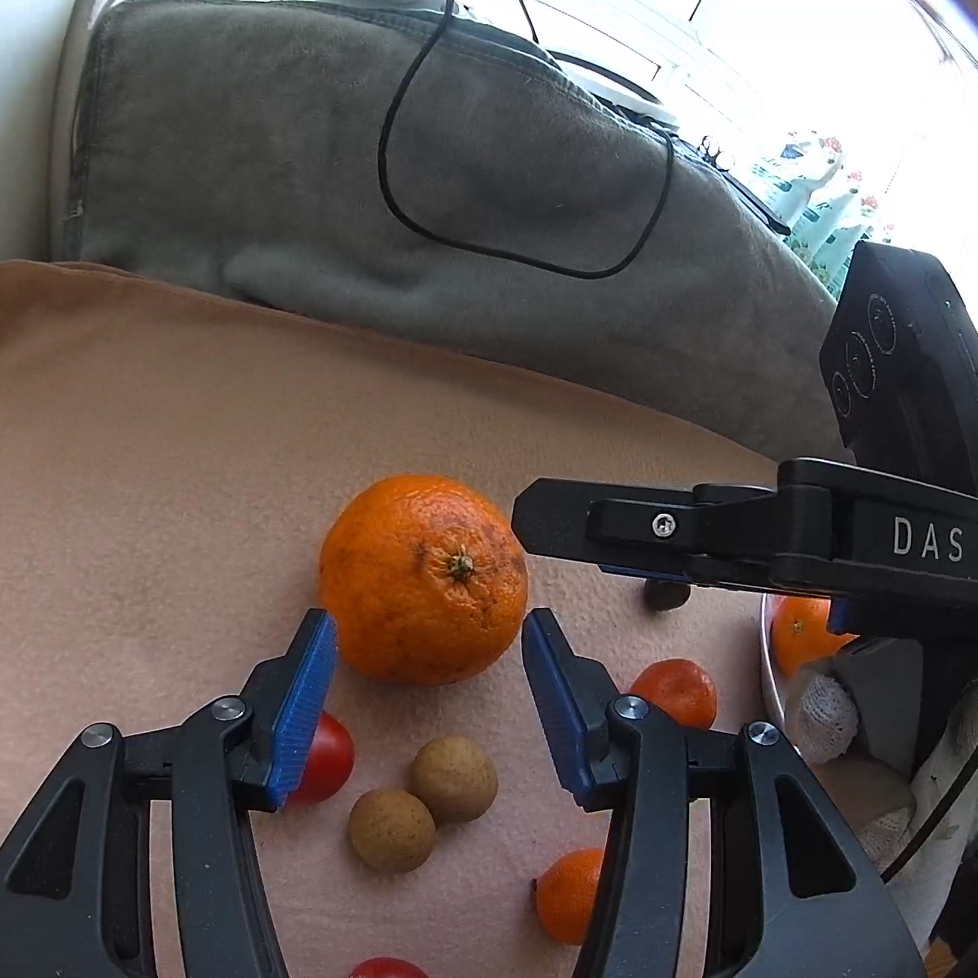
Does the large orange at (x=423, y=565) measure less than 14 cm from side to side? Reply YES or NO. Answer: YES.
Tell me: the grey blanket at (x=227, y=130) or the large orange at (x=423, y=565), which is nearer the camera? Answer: The large orange.
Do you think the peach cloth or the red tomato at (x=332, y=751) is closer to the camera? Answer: The red tomato.
